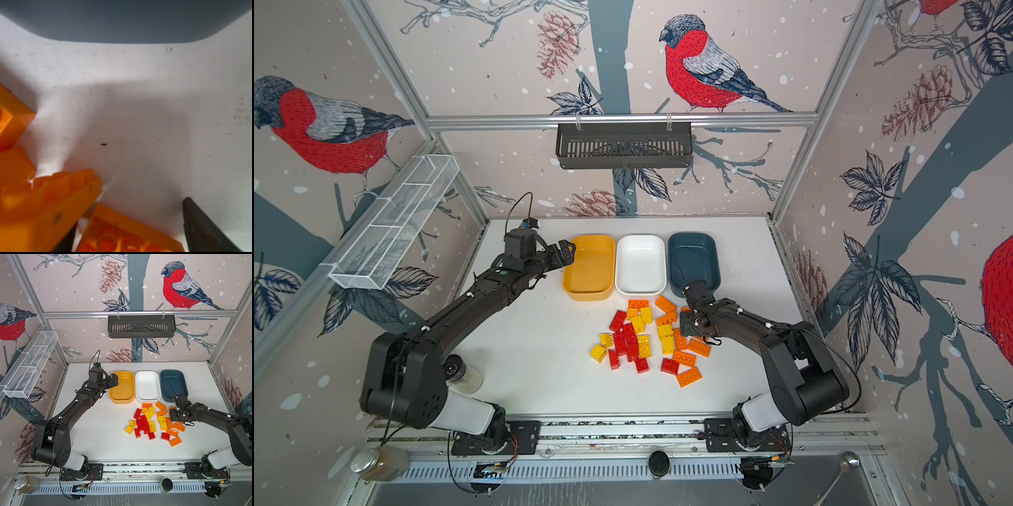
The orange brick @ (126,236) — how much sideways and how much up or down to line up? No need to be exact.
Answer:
Left by 3 millimetres / down by 11 millimetres
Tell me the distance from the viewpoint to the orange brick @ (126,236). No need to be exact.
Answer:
Approx. 89 millimetres
